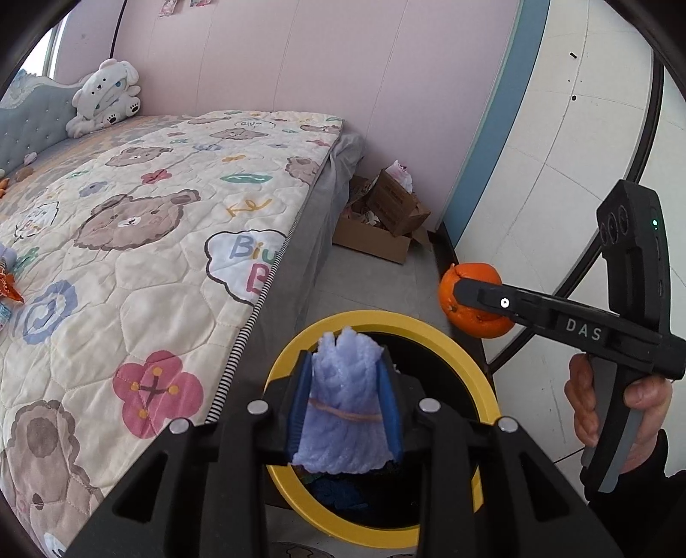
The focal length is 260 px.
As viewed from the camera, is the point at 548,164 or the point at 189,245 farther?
the point at 548,164

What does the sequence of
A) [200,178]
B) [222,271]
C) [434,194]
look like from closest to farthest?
[222,271]
[200,178]
[434,194]

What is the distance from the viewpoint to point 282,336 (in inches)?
14.60

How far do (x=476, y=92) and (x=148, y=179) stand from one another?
1.607 metres

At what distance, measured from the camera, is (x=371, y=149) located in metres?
1.405

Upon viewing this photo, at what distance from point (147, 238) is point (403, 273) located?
4.122 ft

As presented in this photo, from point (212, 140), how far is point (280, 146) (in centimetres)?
26.8

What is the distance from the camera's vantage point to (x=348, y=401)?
0.100 m

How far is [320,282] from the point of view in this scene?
3.858 ft

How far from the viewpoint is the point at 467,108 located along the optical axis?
111.7 centimetres

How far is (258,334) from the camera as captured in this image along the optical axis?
272 millimetres

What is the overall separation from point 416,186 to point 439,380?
1447mm

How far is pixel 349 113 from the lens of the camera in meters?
1.280

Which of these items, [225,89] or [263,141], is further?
[225,89]

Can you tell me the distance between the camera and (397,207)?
1297 mm

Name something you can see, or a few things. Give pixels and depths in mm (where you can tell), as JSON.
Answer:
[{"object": "pale purple foam net", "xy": [345, 412]}, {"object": "peel", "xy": [453, 313], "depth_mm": 183}, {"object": "yellow-rimmed black trash bin", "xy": [443, 372], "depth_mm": 331}, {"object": "white wall panel", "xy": [558, 150]}]

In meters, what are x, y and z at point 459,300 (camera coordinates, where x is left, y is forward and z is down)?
(-0.081, 0.173, 0.006)

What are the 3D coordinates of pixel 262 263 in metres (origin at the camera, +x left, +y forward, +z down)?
(0.101, 0.316, -0.035)
